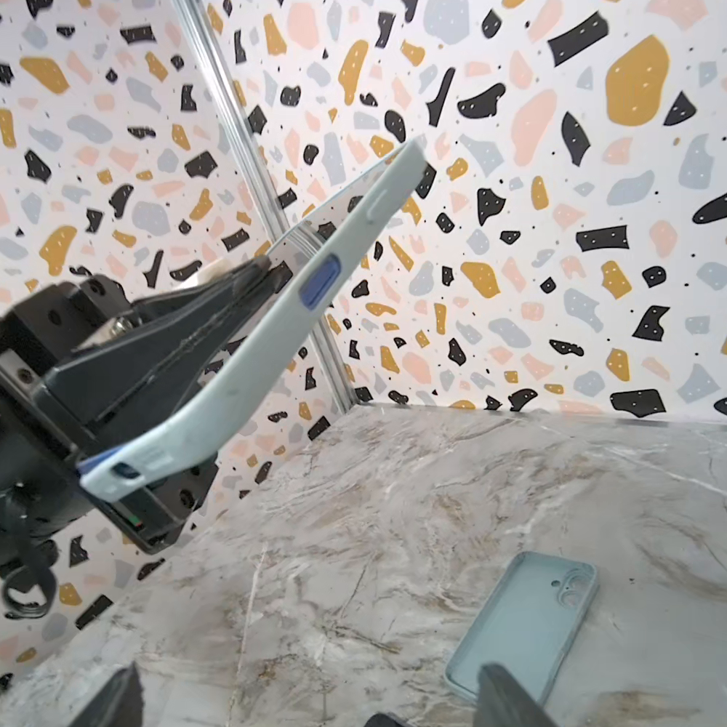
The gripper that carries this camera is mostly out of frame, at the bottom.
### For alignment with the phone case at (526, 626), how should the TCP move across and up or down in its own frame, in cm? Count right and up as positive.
[17.6, -23.9]

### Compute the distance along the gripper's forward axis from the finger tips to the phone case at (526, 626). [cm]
22.7

